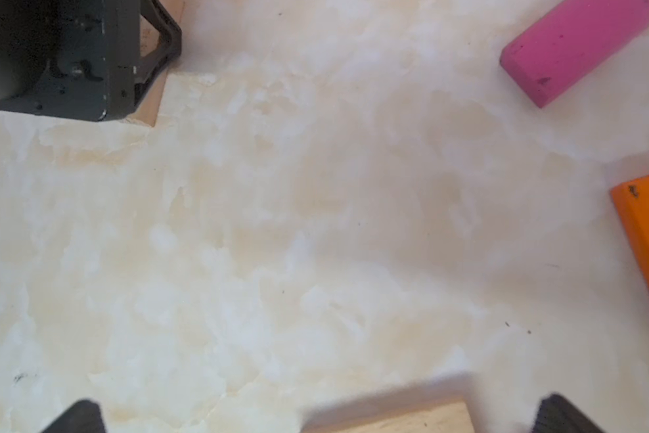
(1) are the fingers sitting to the left of the magenta block near column 582, row 29?
Solution: yes
(2) Does the gripper undershoot the magenta block near column 582, row 29 with its fingertips when it advances 0.2 m in its pointing direction?
Solution: no
(3) To move toward the magenta block near column 582, row 29, should the gripper go up or down in the image?
Solution: up
